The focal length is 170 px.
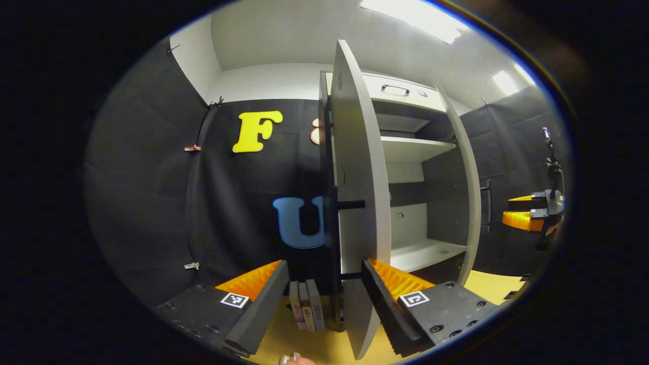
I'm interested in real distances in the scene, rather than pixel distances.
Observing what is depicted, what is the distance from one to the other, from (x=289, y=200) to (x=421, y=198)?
65.5cm

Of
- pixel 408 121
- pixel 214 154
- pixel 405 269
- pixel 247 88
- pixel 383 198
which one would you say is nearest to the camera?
pixel 383 198

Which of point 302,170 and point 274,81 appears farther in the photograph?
point 274,81

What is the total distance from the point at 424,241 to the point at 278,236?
719 millimetres

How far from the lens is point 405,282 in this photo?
8.5cm

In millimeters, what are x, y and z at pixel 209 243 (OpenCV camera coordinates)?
(-588, 345, 629)

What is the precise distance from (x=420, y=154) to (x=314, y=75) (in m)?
1.075

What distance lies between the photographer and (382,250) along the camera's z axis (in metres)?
0.136

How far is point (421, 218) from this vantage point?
0.685 m

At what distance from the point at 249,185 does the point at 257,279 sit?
725 mm

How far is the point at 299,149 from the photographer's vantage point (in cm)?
83.7

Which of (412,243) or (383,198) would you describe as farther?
(412,243)

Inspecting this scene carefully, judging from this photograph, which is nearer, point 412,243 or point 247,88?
point 412,243

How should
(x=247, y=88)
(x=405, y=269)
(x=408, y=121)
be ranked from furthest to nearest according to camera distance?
(x=247, y=88) > (x=408, y=121) > (x=405, y=269)

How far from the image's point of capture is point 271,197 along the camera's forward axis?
0.765 meters

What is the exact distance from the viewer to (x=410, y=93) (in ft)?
1.552

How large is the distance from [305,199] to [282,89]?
87.7 centimetres

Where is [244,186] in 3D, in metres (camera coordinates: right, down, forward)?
(-0.395, 0.014, 0.738)

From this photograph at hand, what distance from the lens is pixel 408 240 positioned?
2.179ft

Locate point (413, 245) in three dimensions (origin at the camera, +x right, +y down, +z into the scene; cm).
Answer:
(41.2, 31.7, 61.6)

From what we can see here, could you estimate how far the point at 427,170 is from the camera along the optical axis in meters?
0.691

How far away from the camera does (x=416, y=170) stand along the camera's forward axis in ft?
2.372

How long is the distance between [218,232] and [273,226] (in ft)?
0.965
